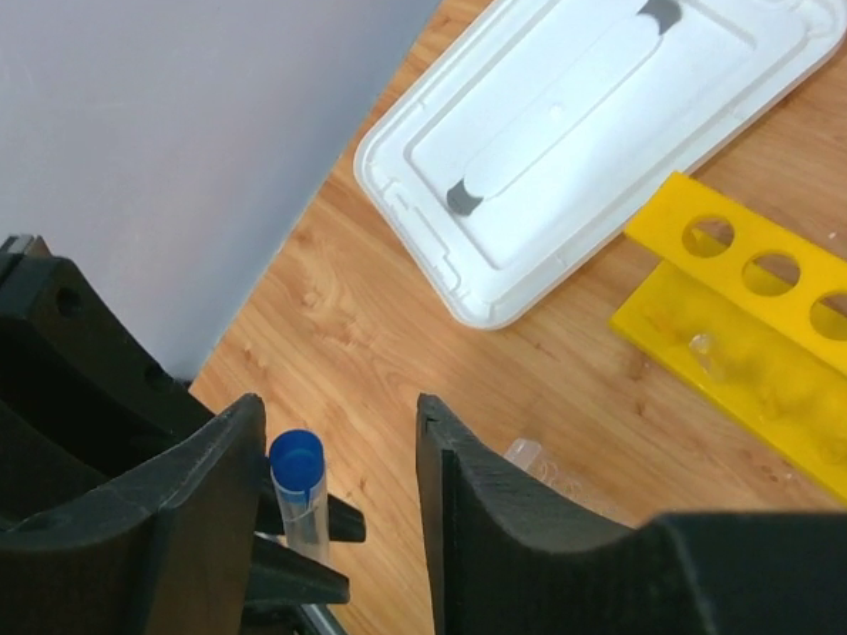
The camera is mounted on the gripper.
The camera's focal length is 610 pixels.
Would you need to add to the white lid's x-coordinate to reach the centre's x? no
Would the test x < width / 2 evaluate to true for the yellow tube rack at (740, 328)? no
